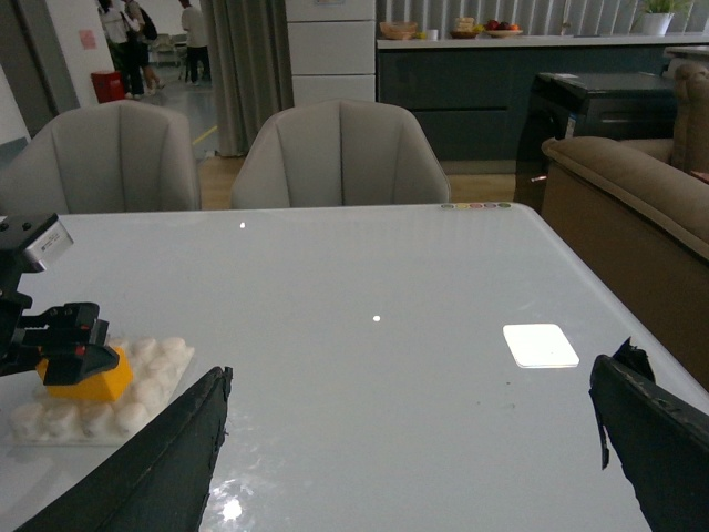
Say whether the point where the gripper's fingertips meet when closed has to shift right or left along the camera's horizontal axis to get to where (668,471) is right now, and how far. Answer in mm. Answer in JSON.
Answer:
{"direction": "right", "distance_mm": 48}

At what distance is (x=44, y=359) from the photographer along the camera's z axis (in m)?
0.340

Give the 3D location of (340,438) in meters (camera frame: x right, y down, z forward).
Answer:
(-0.013, 0.152, 0.402)

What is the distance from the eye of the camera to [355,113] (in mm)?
1012

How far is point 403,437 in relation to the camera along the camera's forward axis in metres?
0.401

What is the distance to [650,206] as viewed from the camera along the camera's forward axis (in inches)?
42.66

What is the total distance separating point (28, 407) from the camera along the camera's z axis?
15.80 inches

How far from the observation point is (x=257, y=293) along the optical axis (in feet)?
2.026

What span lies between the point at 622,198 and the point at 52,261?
1.295m

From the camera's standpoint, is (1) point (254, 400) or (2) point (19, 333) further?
(1) point (254, 400)

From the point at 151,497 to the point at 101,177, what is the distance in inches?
46.81

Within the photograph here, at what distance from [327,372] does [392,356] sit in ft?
0.252

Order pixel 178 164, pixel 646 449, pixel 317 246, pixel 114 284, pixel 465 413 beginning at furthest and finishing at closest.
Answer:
pixel 178 164 > pixel 317 246 > pixel 114 284 > pixel 465 413 > pixel 646 449

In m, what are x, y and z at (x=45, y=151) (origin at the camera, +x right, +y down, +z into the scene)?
(-0.734, -0.285, 1.037)

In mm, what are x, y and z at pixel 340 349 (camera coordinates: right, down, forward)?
(-17, 90, 509)

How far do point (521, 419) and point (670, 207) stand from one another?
35.57 inches

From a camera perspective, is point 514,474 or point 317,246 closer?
point 514,474

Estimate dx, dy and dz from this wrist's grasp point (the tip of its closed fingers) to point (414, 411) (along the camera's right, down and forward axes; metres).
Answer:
(0.050, 0.114, 0.327)

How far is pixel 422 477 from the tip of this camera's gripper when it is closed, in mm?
309

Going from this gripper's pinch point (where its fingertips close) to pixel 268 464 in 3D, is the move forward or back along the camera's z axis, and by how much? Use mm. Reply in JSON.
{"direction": "forward", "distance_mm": 276}

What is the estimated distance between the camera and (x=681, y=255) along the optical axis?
38.80 inches

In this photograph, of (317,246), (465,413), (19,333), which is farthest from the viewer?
(317,246)

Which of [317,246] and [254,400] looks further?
[317,246]

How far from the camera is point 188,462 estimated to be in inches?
3.15

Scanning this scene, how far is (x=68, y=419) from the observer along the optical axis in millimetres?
385

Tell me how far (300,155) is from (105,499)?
0.994m
